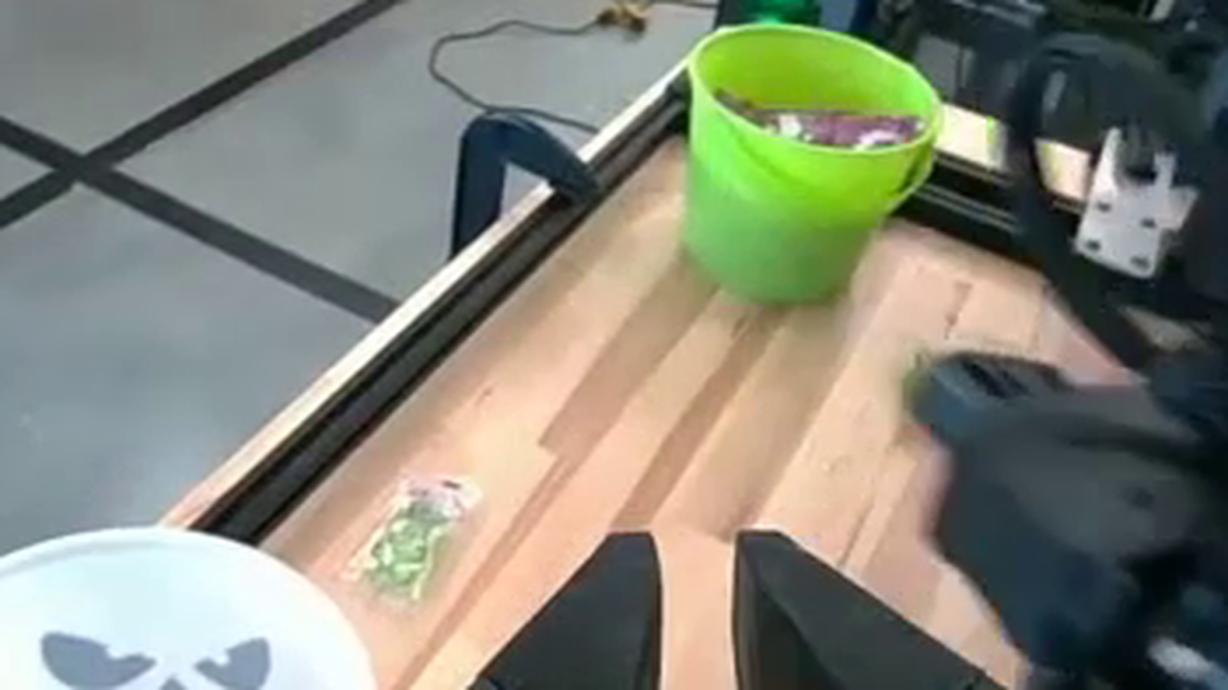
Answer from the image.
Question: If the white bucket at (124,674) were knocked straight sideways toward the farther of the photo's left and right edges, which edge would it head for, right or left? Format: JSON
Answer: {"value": "right"}

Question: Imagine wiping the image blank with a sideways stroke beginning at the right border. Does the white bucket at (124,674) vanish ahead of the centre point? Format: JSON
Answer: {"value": "no"}

